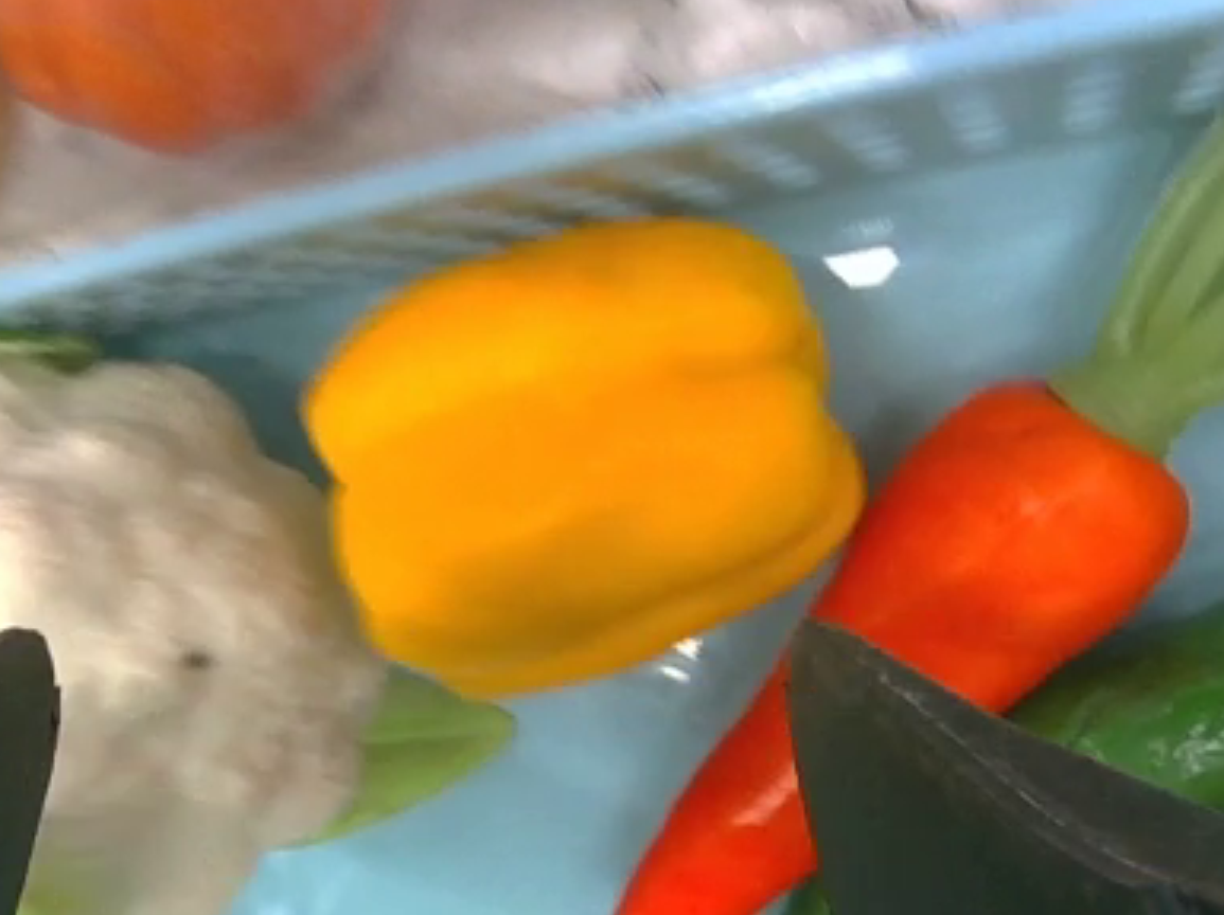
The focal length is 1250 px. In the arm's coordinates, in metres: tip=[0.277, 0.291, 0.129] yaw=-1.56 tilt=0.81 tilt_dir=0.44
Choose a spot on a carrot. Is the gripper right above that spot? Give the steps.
Carrot: at (971, 582)
Going straight down, the gripper lands at: (549, 576)
Gap right in the image ~ 0.058 m
Gap up in the image ~ -0.004 m
Image right, in the arm's axes = (cos(yaw), sin(yaw)) = (cos(-1.56), sin(-1.56)) = (0.011, -1.000)
Image up, in the arm's axes = (-sin(yaw), cos(yaw)) = (1.000, 0.011)
Move = gap right * image right + gap up * image up = 0.058 * (0.011, -1.000) + (-0.004) * (1.000, 0.011) = (-0.003, -0.058) m
New position = tip + move = (0.277, 0.291) + (-0.003, -0.058) = (0.274, 0.233) m
Distance to move = sqrt((-0.003)**2 + (-0.058)**2) = 0.058 m
Lined up (within 0.02 m)? 0.058 >= 0.02, so no
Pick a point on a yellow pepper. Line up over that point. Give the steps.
Yellow pepper: at (573, 452)
Going straight down, the gripper lands at: (549, 576)
Gap right in the image ~ 0.003 m
Gap up in the image ~ 0.019 m
Image right, in the arm's axes = (cos(yaw), sin(yaw)) = (cos(-1.56), sin(-1.56)) = (0.011, -1.000)
Image up, in the arm's axes = (-sin(yaw), cos(yaw)) = (1.000, 0.011)
Move = gap right * image right + gap up * image up = 0.003 * (0.011, -1.000) + 0.019 * (1.000, 0.011) = (0.019, -0.003) m
New position = tip + move = (0.277, 0.291) + (0.019, -0.003) = (0.296, 0.288) m
Distance to move = sqrt(0.019**2 + (-0.003)**2) = 0.019 m
Lined up before moving (within 0.02 m)? 0.019 < 0.02, so yes
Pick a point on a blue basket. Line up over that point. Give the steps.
Blue basket: at (716, 115)
Going straight down, the gripper lands at: (549, 576)
Gap right in the image ~ 0.028 m
Gap up in the image ~ 0.064 m
Image right, in the arm's axes = (cos(yaw), sin(yaw)) = (cos(-1.56), sin(-1.56)) = (0.011, -1.000)
Image up, in the arm's axes = (-sin(yaw), cos(yaw)) = (1.000, 0.011)
Move = gap right * image right + gap up * image up = 0.028 * (0.011, -1.000) + 0.064 * (1.000, 0.011) = (0.064, -0.027) m
New position = tip + move = (0.277, 0.291) + (0.064, -0.027) = (0.341, 0.264) m
Distance to move = sqrt(0.064**2 + (-0.027)**2) = 0.069 m
Lined up before moving (within 0.02 m)? 0.069 >= 0.02, so no
